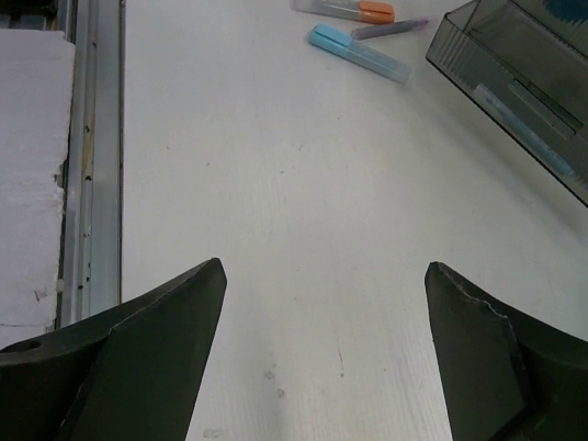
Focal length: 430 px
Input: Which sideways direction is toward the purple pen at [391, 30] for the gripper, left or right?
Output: right
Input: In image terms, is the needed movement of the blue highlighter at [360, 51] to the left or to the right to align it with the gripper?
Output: left
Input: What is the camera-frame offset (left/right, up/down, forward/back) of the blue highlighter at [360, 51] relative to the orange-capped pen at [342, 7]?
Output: right: 19 mm, down: 63 mm, back: 27 mm
